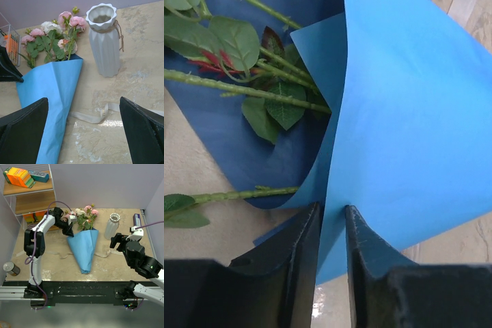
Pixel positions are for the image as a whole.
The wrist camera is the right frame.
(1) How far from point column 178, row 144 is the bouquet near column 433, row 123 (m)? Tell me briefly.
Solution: Somewhere around 0.180 m.
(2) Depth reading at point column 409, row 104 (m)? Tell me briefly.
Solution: Depth: 0.138 m.
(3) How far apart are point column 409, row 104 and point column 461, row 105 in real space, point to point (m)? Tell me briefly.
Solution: 0.042 m or so.
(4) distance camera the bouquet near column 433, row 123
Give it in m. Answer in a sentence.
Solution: That's 0.149 m.
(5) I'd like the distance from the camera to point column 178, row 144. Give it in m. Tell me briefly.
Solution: About 0.205 m.
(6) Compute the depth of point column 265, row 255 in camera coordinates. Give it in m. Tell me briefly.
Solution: Somewhere near 0.080 m.
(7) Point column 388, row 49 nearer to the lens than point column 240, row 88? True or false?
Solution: true
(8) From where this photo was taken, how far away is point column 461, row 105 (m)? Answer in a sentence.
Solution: It's about 0.156 m away.
